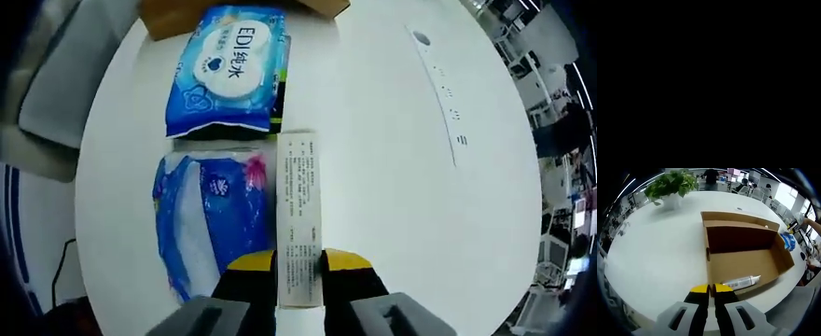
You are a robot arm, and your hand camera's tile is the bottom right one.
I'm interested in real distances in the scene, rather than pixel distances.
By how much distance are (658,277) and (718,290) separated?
203mm

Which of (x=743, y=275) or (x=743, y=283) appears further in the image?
(x=743, y=275)

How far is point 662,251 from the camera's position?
0.753 feet

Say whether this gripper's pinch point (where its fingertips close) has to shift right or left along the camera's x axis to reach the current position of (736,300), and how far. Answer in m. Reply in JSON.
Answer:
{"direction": "right", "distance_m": 0.029}

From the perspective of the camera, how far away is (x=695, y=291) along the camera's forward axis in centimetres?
8.4

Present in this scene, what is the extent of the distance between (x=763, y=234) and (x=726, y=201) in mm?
479

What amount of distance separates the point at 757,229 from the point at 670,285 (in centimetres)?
31.2

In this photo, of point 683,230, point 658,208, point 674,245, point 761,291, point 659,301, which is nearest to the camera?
point 659,301

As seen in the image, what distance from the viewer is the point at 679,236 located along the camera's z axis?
0.271 m

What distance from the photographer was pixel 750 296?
0.544 ft

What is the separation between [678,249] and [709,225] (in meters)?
0.139

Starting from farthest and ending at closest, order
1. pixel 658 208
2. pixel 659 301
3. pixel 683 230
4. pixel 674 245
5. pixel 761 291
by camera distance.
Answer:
pixel 658 208
pixel 683 230
pixel 674 245
pixel 761 291
pixel 659 301

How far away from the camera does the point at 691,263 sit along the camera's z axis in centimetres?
21.5

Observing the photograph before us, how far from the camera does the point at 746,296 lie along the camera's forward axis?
167 mm

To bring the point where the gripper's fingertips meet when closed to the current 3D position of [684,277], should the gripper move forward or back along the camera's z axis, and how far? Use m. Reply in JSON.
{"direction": "forward", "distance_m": 0.066}

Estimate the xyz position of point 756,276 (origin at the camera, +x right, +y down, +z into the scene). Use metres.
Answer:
(0.127, 0.072, 0.174)

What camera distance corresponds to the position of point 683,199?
1.755ft

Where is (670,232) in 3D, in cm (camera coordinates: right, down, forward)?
(-17.9, -8.0, 28.0)

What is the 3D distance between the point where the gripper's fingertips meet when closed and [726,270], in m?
0.094

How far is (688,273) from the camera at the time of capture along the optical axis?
0.647 feet

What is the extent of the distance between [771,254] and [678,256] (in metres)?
0.373

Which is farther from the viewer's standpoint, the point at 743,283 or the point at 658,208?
the point at 658,208

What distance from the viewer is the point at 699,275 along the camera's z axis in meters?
0.197

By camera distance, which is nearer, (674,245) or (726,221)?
(674,245)

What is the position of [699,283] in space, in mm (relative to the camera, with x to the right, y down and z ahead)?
(-34, 87, 186)

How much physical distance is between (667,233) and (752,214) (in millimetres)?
535

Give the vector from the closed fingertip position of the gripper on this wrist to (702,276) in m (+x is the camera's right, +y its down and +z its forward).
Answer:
(-0.024, 0.020, 0.072)
